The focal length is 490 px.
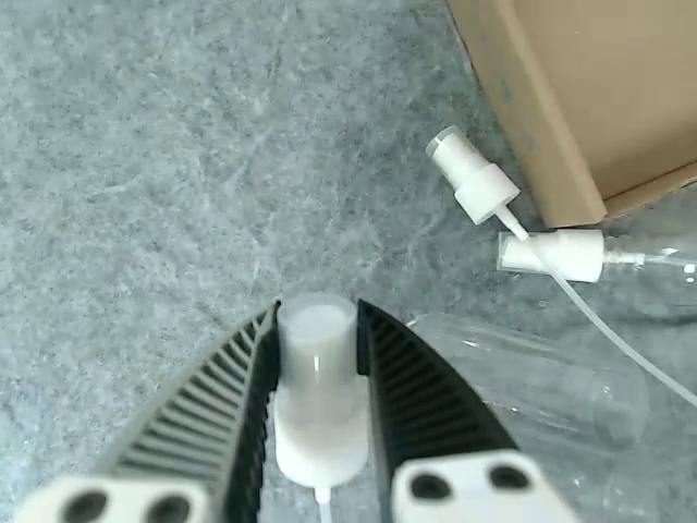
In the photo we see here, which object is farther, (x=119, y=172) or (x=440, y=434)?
(x=119, y=172)

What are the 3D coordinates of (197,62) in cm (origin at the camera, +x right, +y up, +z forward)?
(-6.8, 9.2, 22.3)

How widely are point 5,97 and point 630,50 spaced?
0.284m

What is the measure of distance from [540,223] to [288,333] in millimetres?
142

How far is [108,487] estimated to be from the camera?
7.2 centimetres

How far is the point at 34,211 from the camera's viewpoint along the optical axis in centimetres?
23.3

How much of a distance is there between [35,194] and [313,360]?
7.30 inches

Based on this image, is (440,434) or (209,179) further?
(209,179)

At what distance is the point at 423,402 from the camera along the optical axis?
9.6 centimetres

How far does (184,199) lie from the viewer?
0.740 feet

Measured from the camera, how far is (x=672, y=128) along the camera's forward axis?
21.2 centimetres

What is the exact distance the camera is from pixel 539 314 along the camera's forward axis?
0.708 feet

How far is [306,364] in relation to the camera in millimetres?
123

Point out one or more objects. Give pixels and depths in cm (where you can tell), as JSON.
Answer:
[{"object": "uncapped bottle", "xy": [534, 376], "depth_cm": 21.7}, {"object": "capped clear bottle", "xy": [550, 256]}]

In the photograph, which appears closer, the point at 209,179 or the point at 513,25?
the point at 513,25

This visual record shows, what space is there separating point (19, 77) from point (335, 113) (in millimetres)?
151

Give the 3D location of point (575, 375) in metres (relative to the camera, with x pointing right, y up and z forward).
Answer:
(0.100, -0.048, 0.215)

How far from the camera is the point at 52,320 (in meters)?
0.234
